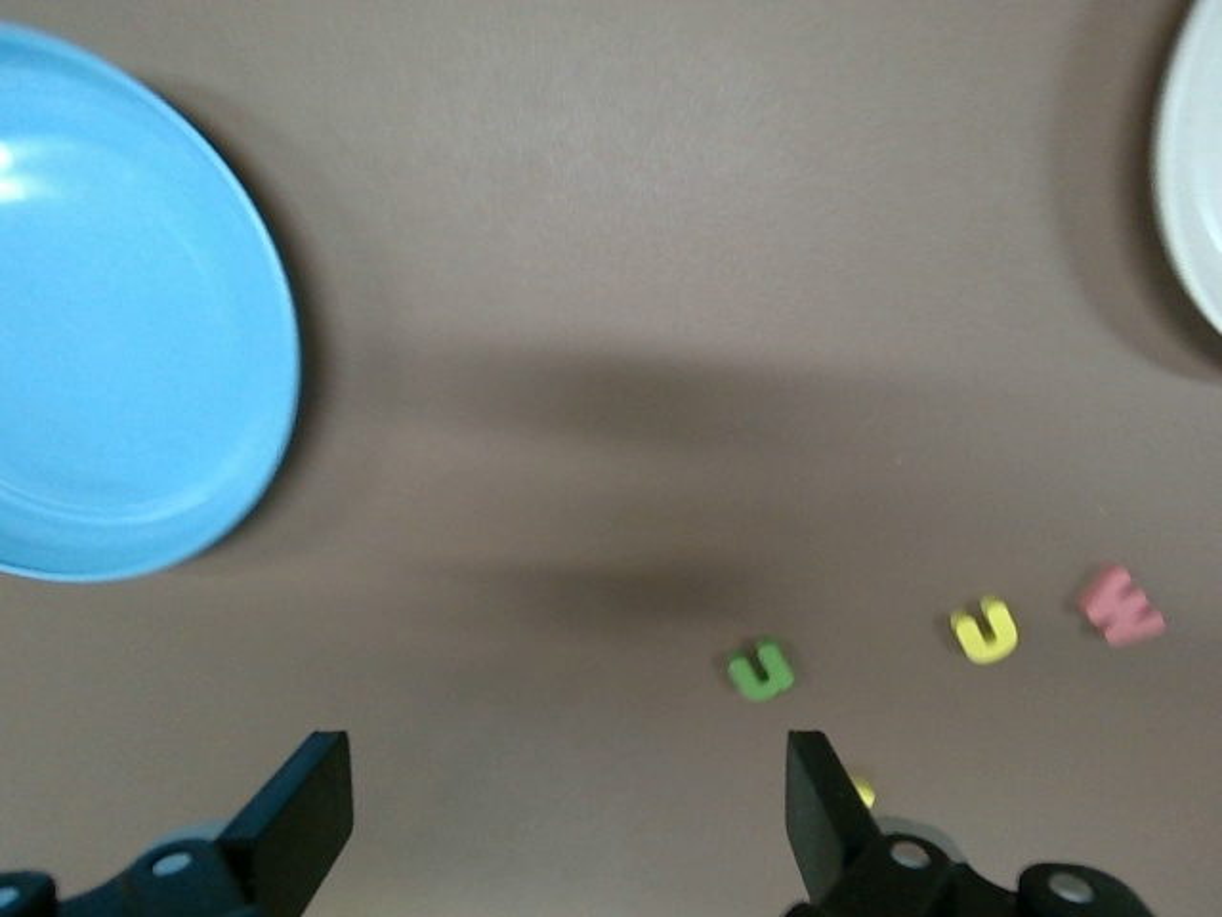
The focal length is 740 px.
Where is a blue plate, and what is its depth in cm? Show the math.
Location: (115, 323)
Edge pixels: (150, 90), (150, 572)
Apparent size = 572 - 90 = 482 px
Actual size ≈ 17.7 cm
Distance from the camera = focal length · actual size / apparent size = 740 · 17.7 / 482 = 27.2 cm
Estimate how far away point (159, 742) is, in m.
0.340
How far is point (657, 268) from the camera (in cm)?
28.4
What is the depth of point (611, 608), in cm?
32.2
